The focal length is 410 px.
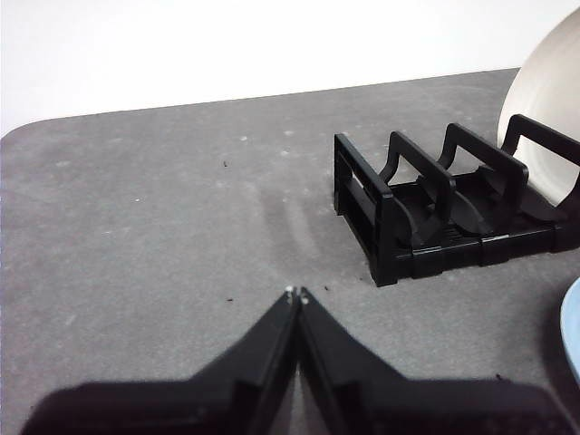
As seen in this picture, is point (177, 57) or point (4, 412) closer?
point (4, 412)

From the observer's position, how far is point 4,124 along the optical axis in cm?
70.9

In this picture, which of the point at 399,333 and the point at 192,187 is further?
the point at 192,187

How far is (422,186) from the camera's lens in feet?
1.27

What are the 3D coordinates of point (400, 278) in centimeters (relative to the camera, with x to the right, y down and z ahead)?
(7.8, 4.6, 31.2)

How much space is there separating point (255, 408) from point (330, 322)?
4.0cm

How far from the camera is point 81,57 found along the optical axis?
677 mm

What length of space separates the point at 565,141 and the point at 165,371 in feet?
1.11

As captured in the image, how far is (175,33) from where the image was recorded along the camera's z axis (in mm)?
684

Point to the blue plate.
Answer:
(574,336)

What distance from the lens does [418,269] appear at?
307 mm

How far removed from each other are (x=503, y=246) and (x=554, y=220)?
4.9 centimetres

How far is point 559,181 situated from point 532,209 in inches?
2.35

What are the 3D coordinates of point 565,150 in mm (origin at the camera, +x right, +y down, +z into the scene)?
(213, -53, 328)

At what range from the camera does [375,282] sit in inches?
12.17

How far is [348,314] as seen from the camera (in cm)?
28.5

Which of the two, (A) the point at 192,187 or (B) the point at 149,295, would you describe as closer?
(B) the point at 149,295

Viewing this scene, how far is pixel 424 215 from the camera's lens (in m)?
0.37
